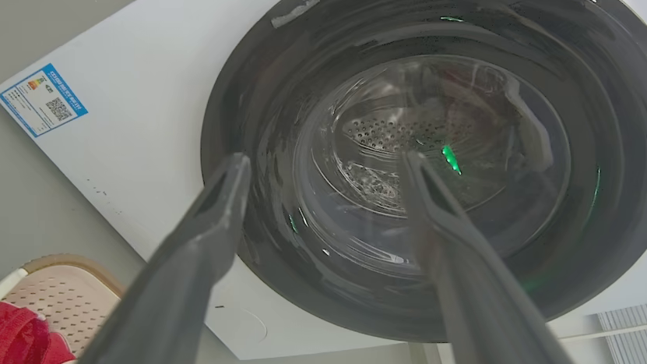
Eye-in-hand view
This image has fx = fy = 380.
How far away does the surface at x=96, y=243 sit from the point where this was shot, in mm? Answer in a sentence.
Its depth is about 591 mm.
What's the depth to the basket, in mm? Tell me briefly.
About 448 mm from the camera.
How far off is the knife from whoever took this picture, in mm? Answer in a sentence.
The camera can't see the knife from here.
